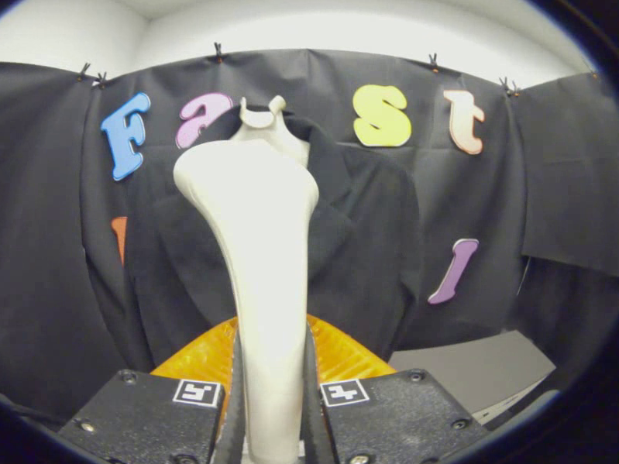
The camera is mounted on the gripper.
Which is farther from the spot the photo was taken from, the surface at [214, 64] or the surface at [400, 387]?
=> The surface at [214, 64].
How much distance separates the camera from the surface at [257, 354] (centimetres)?
=> Around 9.6 centimetres.
the depth at the surface at [375, 197] (centimetres)?
=> Around 23.1 centimetres.
